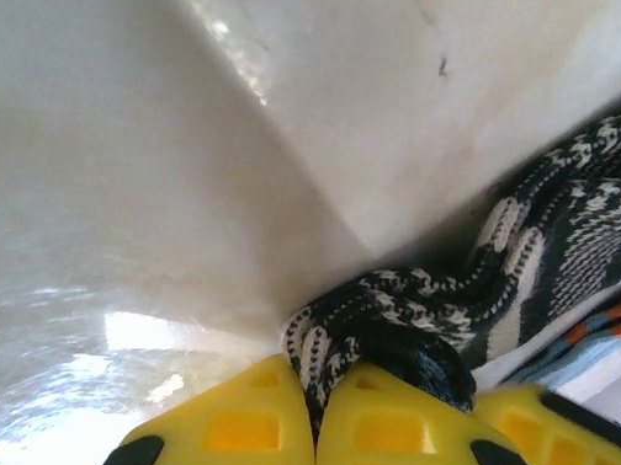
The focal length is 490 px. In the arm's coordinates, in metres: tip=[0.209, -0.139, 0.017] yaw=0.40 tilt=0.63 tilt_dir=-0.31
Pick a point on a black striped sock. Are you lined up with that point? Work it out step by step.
Black striped sock: at (567, 231)
Going straight down, the gripper lands at: (297, 352)
Gap right in the image: about 0.051 m
Gap up in the image: about 0.023 m
Image right, in the arm's axes = (cos(yaw), sin(yaw)) = (cos(0.40), sin(0.40)) = (0.921, 0.389)
Image up, in the arm's axes = (-sin(yaw), cos(yaw)) = (-0.389, 0.921)
Move = gap right * image right + gap up * image up = 0.051 * (0.921, 0.389) + 0.023 * (-0.389, 0.921) = (0.038, 0.041) m
Target = tip + move = (0.209, -0.139) + (0.038, 0.041) = (0.247, -0.098) m
Distance to move = sqrt(0.038^2 + 0.041^2) = 0.056 m
Lined up (within 0.02 m)? 0.056 >= 0.02, so no
